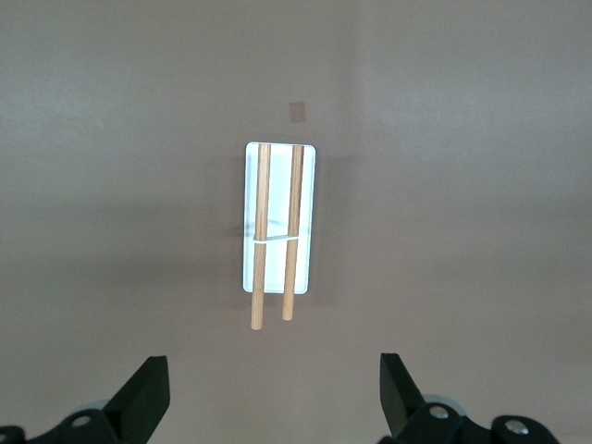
Question: Tell me the distance from the camera to the surface at 151,389.
[A] 8.4 cm
[B] 5.3 cm
[C] 13.2 cm
[D] 3.4 cm
Answer: [C]

Question: What's the camera depth reading for the surface at 276,37?
[A] 51.8 cm
[B] 88.2 cm
Answer: [A]

Question: What's the distance between the surface at 16,339 and the surface at 38,172?
[A] 28.3 cm
[B] 57.5 cm
Answer: [A]

